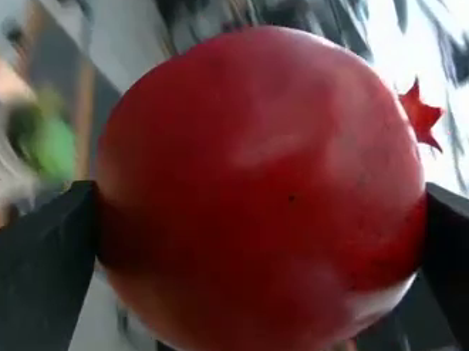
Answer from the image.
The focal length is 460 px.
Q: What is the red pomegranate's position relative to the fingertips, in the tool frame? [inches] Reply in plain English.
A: Getting the fingertips onto the red pomegranate requires moving 0.1 inches left, 0.8 inches up and 0.9 inches back.
